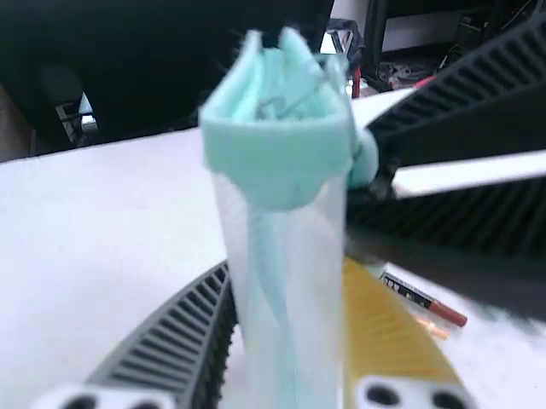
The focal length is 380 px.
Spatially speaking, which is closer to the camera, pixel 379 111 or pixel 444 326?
pixel 444 326

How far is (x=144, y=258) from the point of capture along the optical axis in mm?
316

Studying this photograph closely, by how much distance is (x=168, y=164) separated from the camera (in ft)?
1.353

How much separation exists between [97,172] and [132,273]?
0.157m

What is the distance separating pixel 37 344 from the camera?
26.9 cm

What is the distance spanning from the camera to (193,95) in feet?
2.124

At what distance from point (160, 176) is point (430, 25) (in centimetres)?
195.4

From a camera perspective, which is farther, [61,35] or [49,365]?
[61,35]

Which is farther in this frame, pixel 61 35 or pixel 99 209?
pixel 61 35

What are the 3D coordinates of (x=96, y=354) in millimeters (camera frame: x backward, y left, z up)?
(-257, 117, -100)

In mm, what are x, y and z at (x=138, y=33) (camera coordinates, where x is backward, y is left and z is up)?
(-535, 186, 236)

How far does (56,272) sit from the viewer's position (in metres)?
0.317

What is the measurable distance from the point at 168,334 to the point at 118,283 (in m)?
0.233

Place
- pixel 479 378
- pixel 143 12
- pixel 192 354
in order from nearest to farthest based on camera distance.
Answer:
1. pixel 192 354
2. pixel 479 378
3. pixel 143 12

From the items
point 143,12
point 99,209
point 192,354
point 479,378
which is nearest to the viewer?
point 192,354

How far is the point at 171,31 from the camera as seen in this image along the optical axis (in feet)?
1.783

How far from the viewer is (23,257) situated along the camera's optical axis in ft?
1.097

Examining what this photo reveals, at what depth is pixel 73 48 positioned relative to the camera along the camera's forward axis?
541 mm

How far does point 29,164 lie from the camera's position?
44.0cm

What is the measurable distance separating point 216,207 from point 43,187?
19.5cm

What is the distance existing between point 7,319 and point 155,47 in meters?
0.413

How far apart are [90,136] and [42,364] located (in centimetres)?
50.5

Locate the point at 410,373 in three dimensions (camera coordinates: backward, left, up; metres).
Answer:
(-0.077, -0.027, -0.034)
